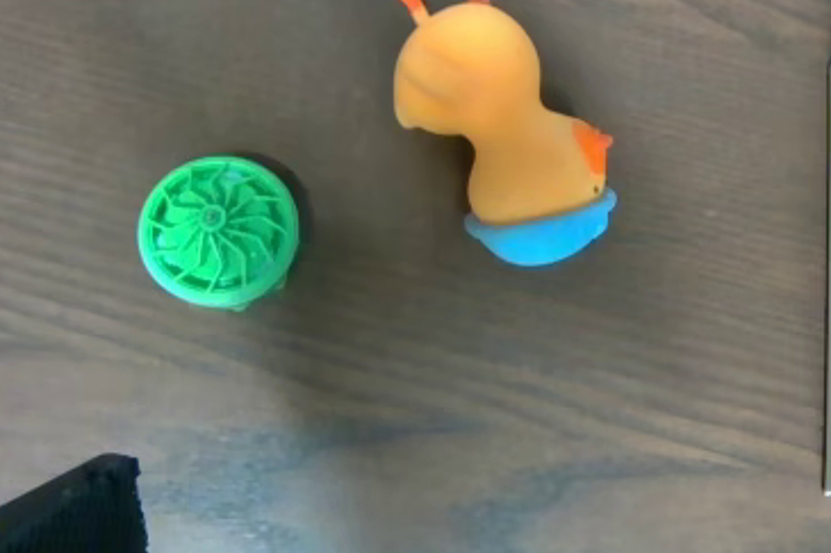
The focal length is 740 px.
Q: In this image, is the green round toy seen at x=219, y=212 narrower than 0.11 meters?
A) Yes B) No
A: A) Yes
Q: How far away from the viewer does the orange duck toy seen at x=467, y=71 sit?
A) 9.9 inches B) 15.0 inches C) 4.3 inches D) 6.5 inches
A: A) 9.9 inches
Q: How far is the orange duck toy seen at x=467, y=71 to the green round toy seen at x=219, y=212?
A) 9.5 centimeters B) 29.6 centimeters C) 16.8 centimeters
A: A) 9.5 centimeters
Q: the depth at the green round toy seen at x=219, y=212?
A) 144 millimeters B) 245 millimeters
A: B) 245 millimeters
